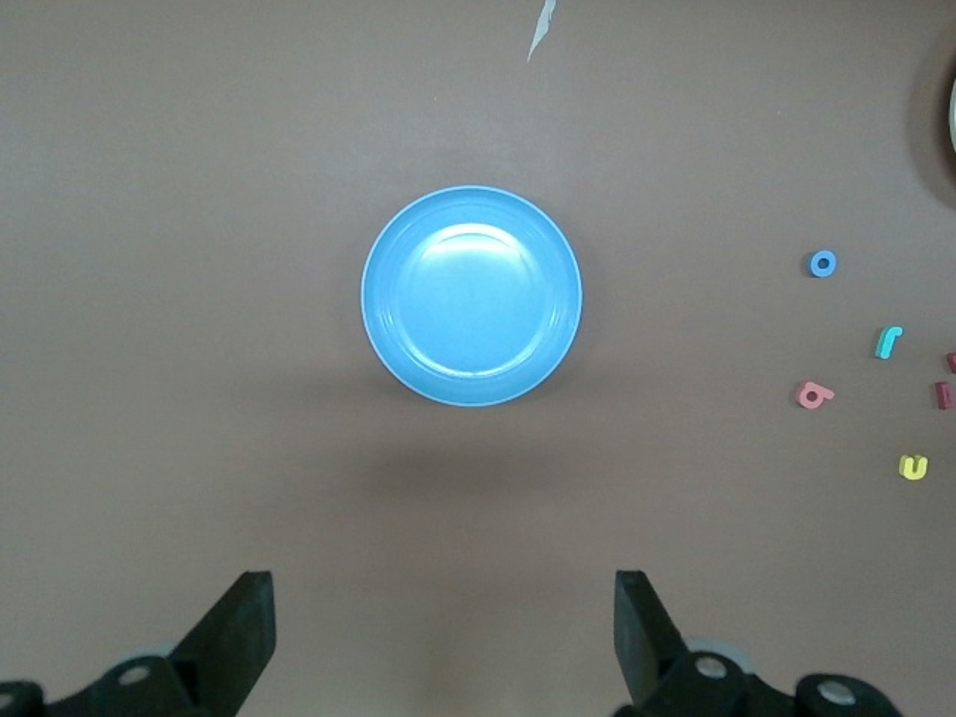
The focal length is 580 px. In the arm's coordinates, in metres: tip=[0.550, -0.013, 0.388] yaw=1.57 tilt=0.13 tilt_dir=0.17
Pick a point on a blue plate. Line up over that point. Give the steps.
Blue plate: pixel (472, 277)
Where the gripper would land: (462, 343)
Error right in the image ≈ 0.011 m
Error up in the image ≈ 0.061 m
Image right, in the arm's axes = (cos(yaw), sin(yaw)) = (cos(1.57), sin(1.57)) = (0.001, 1.000)
Image up, in the arm's axes = (-sin(yaw), cos(yaw)) = (-1.000, 0.001)
Move = error right × image right + error up × image up = 0.011 × (0.001, 1.000) + 0.061 × (-1.000, 0.001) = (-0.061, 0.011) m
Goal = tip + move = (0.550, -0.013) + (-0.061, 0.011) = (0.489, -0.002) m
Length of the move = √((-0.061)² + 0.011²) = 0.062 m
Lined up to begin with (within 0.02 m)? 0.062 ≥ 0.02, so no
